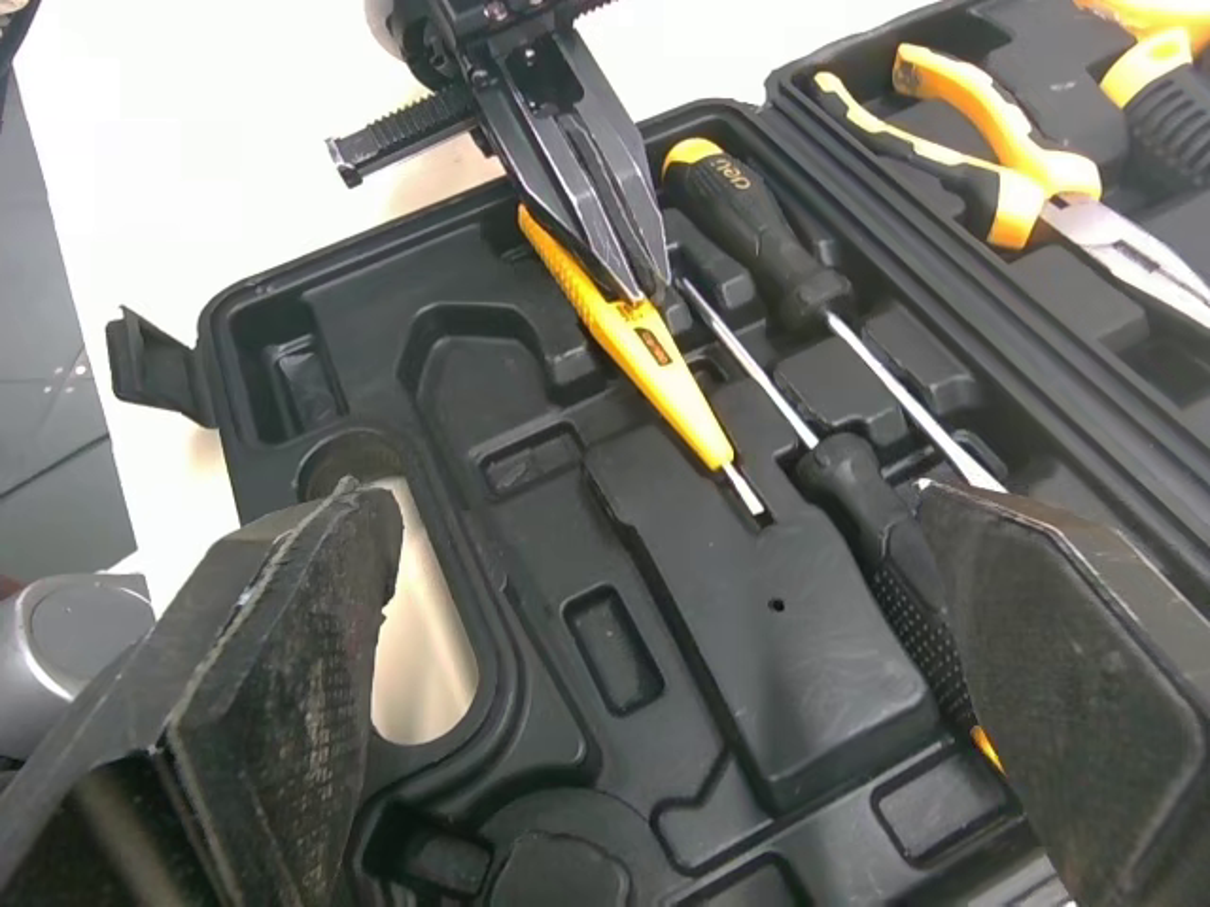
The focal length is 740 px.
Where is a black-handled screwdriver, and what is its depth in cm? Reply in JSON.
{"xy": [838, 473], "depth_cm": 16.7}
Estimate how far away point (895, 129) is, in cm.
22.5
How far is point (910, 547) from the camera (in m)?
0.156
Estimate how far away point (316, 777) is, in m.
0.069
